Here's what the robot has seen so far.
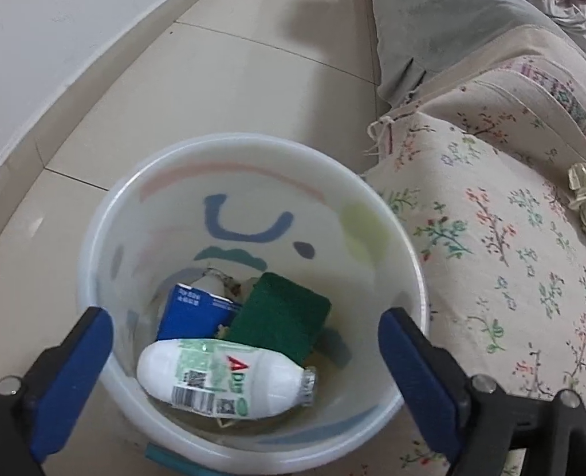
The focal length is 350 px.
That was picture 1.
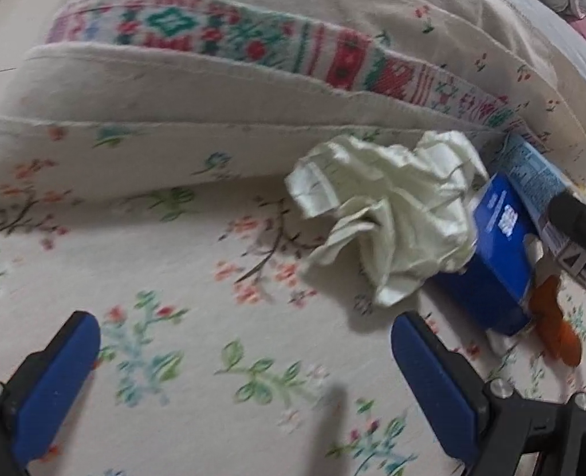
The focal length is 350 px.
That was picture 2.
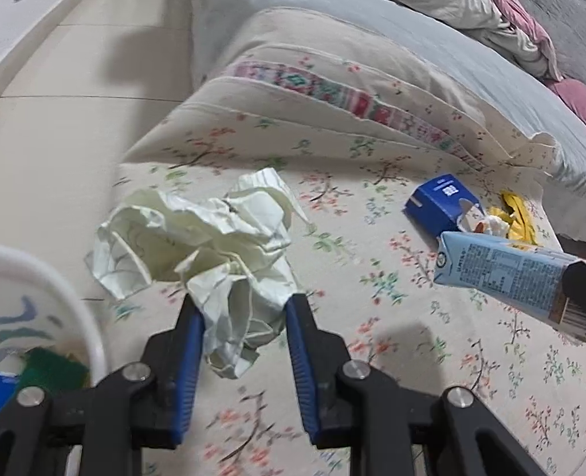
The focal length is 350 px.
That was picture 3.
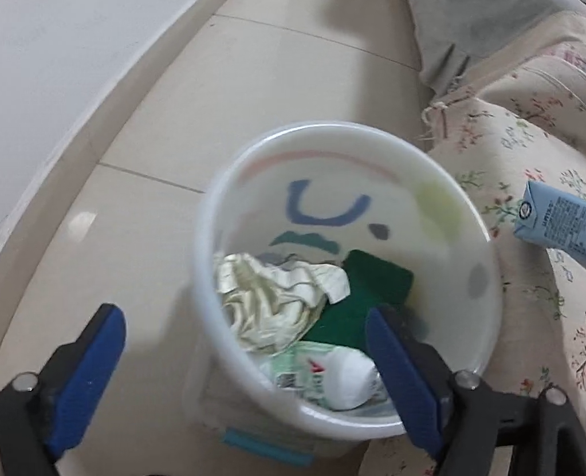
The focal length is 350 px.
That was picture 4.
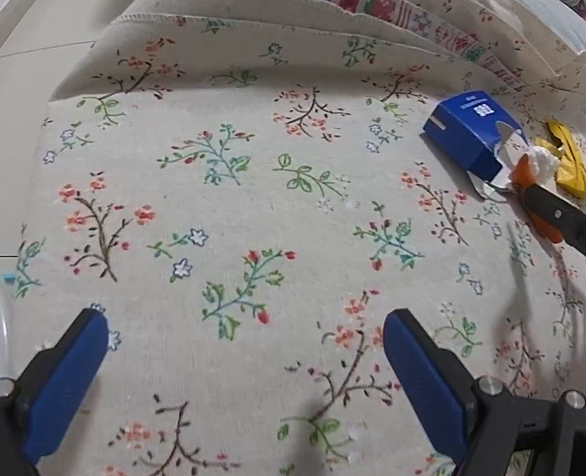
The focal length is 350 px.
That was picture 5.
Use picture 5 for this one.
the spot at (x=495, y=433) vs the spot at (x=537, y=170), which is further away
spot at (x=537, y=170)
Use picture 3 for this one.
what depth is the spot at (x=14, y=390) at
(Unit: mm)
210
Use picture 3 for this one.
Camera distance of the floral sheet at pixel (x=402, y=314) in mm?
266
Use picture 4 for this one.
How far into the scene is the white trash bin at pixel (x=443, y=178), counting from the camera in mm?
224
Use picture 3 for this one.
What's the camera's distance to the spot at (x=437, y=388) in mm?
235
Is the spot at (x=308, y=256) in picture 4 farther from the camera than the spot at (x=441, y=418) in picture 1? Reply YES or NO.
YES
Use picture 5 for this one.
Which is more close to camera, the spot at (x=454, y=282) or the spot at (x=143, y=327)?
spot at (x=143, y=327)
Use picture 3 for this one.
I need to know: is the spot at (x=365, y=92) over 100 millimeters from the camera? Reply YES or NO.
YES
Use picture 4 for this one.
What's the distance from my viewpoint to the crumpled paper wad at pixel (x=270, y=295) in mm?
237
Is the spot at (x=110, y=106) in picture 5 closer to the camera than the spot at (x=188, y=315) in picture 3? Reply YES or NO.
NO
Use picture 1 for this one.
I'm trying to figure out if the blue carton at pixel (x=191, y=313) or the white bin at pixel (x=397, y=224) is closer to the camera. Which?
white bin
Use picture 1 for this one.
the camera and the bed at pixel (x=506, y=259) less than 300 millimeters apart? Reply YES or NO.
YES
